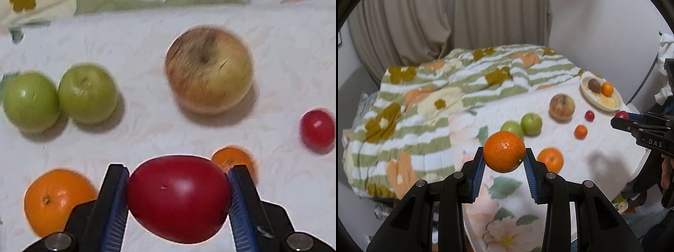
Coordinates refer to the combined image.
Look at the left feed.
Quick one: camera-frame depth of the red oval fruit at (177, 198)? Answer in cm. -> 10.3 cm.
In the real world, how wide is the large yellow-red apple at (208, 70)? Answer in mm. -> 70 mm.
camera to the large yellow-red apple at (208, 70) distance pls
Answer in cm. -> 26.4 cm.
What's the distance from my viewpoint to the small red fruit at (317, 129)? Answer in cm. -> 25.7 cm.
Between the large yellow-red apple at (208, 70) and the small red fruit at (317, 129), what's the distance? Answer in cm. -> 9.8 cm.
